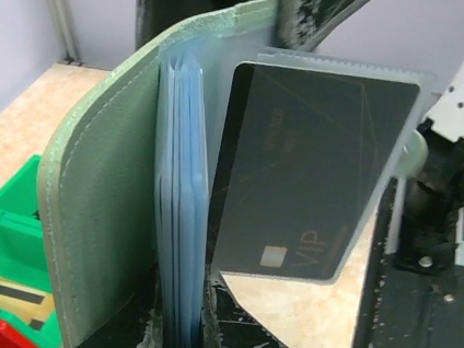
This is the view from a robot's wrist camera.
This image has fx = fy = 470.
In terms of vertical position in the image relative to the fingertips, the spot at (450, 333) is further down.
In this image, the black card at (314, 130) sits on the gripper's right.
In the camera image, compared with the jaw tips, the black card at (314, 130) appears higher.
